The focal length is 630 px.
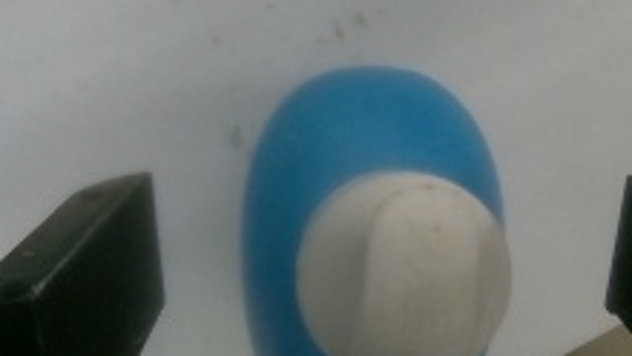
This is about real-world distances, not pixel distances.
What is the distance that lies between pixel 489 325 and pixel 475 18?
0.700 feet

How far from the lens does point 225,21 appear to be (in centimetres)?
27.0

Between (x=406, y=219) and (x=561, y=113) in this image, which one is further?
(x=561, y=113)

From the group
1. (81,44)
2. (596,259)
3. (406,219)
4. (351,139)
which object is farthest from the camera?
(596,259)

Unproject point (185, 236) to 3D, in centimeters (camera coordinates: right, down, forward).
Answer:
(-5.8, 2.6, 27.7)

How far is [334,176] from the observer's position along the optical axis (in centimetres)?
10.6

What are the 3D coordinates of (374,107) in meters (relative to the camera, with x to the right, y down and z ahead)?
(0.011, -0.013, 0.118)

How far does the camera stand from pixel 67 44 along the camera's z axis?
266 mm

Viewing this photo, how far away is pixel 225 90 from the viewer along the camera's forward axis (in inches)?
10.74

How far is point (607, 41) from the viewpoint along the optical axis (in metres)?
0.282

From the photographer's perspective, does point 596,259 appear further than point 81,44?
Yes

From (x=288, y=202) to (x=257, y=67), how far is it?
0.173 meters

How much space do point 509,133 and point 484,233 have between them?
0.209m

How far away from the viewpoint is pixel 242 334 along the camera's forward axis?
0.283 metres

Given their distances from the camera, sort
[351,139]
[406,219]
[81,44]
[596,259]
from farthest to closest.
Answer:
[596,259] > [81,44] > [351,139] > [406,219]

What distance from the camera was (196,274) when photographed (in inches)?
10.97

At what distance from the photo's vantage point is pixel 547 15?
10.99 inches

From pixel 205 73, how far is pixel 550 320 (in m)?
0.196

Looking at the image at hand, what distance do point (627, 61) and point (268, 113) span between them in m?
0.166

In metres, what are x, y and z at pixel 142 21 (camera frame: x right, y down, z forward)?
(-0.074, -0.067, 0.268)

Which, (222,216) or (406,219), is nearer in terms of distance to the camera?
(406,219)

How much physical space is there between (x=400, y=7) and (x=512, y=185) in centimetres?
9.5

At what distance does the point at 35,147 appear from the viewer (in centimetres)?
26.9
